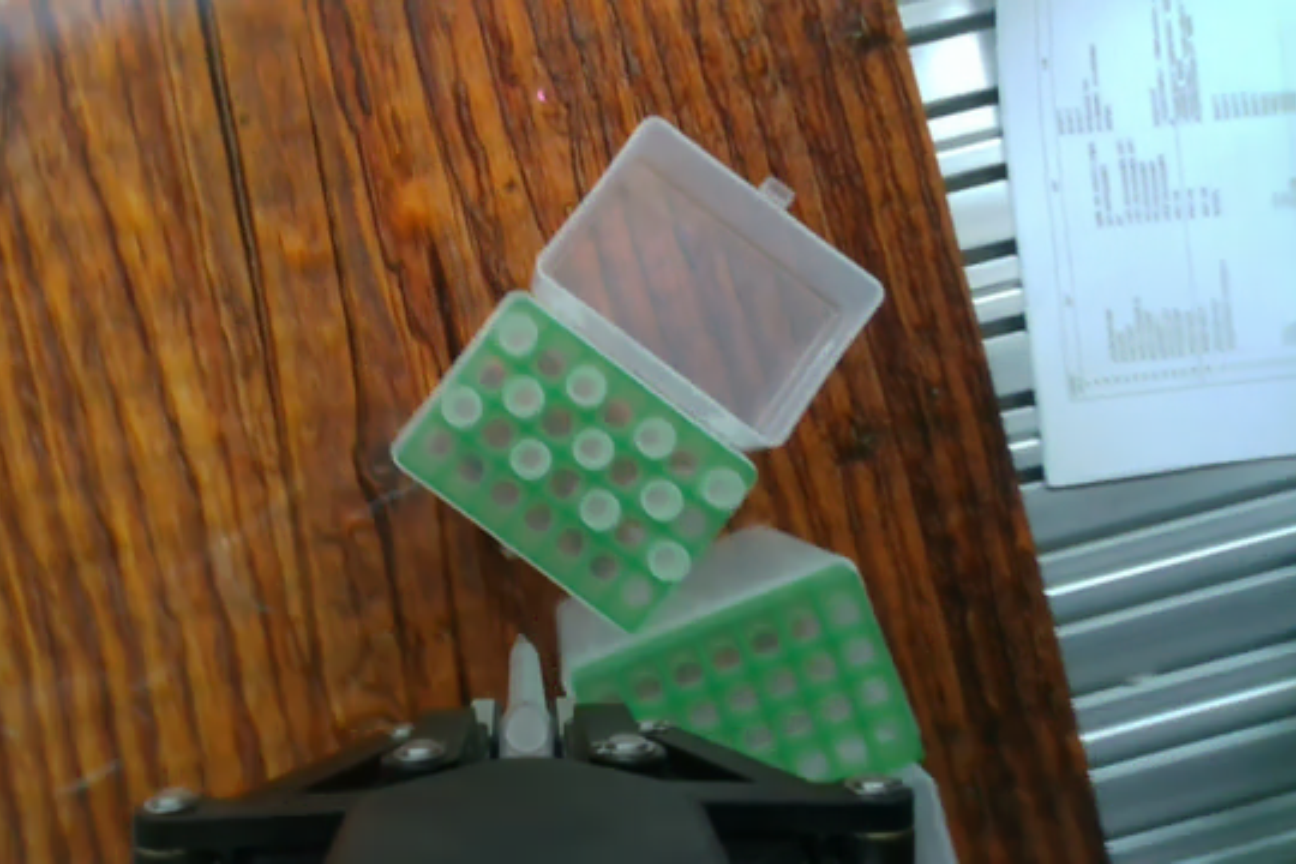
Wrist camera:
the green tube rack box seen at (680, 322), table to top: 0.15m
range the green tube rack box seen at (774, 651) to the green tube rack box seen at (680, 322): 0.20m
